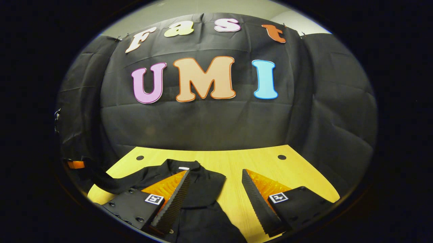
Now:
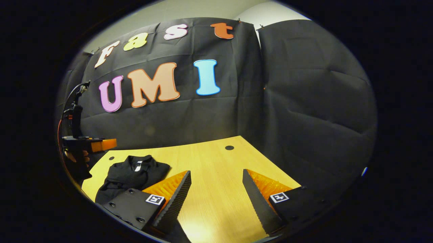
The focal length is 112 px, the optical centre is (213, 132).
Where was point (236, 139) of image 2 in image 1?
[287, 149]
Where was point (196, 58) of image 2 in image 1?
[254, 57]
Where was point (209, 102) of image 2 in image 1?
[266, 106]
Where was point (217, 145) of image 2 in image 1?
[269, 153]
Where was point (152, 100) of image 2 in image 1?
[203, 95]
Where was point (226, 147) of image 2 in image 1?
[278, 157]
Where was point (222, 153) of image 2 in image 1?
[277, 163]
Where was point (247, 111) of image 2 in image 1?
[297, 120]
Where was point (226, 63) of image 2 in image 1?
[283, 68]
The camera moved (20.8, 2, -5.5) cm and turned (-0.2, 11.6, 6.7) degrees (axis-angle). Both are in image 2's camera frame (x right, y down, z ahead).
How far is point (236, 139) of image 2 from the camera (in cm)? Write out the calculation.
In image 1: (287, 149)
Lens distortion: too large to triangulate
Depth ≈ 77.8 cm
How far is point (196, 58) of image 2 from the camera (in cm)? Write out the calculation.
In image 1: (254, 57)
Lens distortion: too large to triangulate
Depth ≈ 61.4 cm
